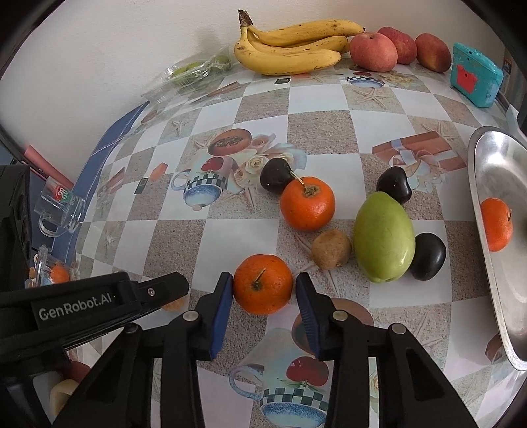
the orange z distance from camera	106 millimetres
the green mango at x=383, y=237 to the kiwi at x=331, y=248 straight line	31 millimetres
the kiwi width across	26 millimetres
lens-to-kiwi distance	110 millimetres
